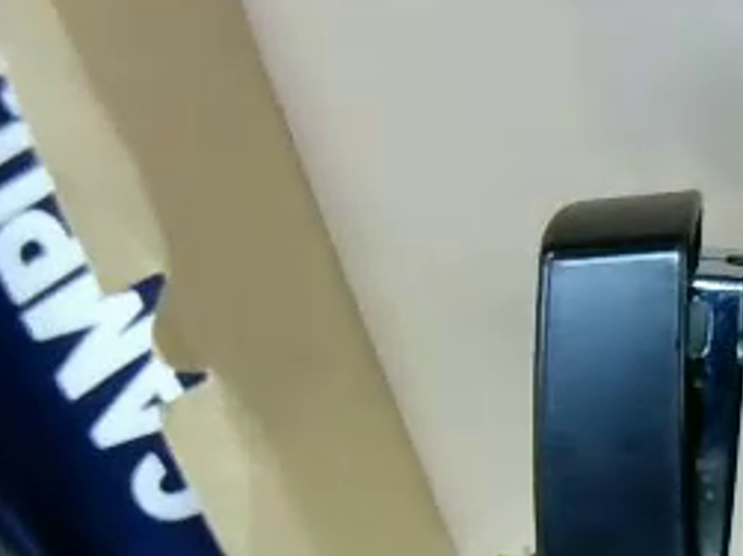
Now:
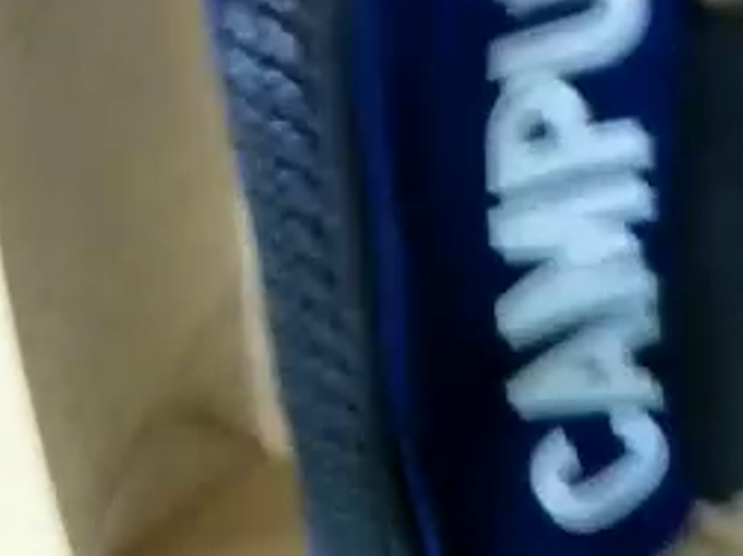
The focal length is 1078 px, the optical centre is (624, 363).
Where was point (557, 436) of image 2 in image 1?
[151, 457]
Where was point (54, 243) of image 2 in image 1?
out of view
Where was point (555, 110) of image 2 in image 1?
[37, 232]
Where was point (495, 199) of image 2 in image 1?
[16, 303]
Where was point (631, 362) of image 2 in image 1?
[179, 384]
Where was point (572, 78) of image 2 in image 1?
[39, 205]
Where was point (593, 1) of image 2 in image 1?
[30, 155]
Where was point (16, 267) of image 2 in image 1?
out of view
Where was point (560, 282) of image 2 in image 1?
[93, 344]
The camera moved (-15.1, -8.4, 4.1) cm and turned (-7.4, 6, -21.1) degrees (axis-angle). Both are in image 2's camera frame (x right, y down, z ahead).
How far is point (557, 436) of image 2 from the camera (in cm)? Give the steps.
In image 1: (151, 457)
Lens distortion: too large to triangulate
Depth: about 23.6 cm
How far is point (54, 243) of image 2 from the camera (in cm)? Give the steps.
In image 1: out of view, so can't triangulate
Depth: about 22.5 cm
